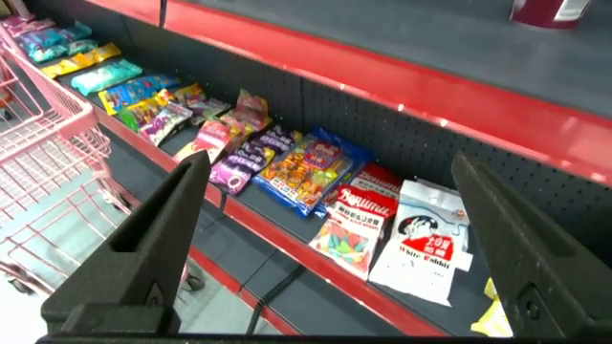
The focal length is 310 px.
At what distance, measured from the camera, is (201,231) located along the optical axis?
1124 millimetres

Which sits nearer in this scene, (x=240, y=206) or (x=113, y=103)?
(x=240, y=206)

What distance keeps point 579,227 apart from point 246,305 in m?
0.909

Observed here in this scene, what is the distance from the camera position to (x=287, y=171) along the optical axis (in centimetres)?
71.7

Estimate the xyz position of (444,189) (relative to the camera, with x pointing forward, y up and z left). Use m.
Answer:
(0.656, -0.035, -0.279)

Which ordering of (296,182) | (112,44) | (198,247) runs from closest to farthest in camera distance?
1. (296,182)
2. (198,247)
3. (112,44)

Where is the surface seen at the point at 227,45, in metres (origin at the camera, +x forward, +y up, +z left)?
(0.377, 0.153, 0.098)

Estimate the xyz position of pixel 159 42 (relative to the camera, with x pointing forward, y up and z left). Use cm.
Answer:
(107.4, 44.6, 51.3)

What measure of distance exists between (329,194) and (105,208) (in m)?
1.097

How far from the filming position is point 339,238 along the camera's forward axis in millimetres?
604

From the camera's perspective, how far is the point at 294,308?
945 millimetres

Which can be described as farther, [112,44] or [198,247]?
[112,44]

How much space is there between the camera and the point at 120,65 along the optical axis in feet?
3.771

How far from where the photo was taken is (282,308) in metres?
0.948

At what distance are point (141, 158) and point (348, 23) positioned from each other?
1.306 meters

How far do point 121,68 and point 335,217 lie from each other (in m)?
0.987

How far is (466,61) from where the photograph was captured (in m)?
0.270

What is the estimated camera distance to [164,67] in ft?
3.767

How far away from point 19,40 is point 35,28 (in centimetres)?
15.1

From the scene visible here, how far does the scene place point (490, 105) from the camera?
246 mm

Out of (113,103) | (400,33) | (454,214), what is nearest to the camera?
(400,33)

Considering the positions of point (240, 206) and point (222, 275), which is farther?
point (222, 275)

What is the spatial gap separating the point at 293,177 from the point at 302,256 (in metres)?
0.176
